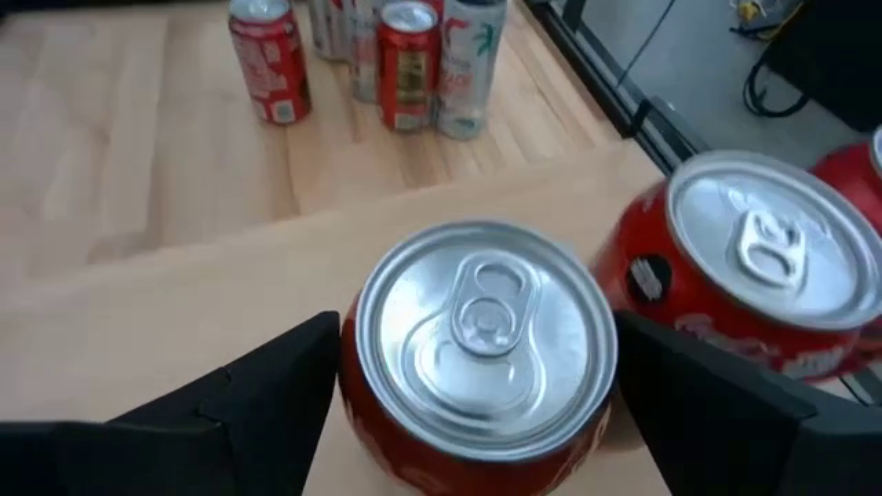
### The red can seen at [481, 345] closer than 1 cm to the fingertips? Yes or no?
No

